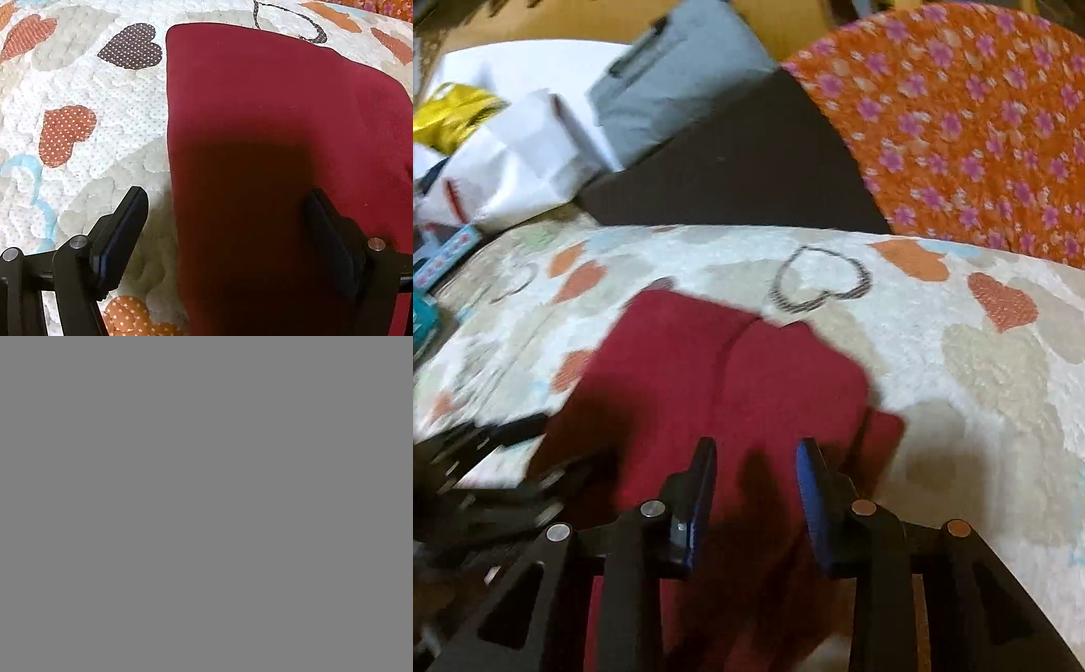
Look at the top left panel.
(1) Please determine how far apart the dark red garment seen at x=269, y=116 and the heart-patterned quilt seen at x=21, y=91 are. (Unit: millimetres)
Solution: 236 mm
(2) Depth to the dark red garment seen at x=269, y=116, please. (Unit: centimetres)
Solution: 12.5 cm
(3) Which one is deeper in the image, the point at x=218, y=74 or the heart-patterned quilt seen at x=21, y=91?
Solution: The heart-patterned quilt seen at x=21, y=91
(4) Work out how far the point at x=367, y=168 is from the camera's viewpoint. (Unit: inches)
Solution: 4.7 in
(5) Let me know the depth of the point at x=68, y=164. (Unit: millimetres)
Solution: 175 mm
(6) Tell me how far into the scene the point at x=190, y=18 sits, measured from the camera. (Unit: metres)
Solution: 0.263 m
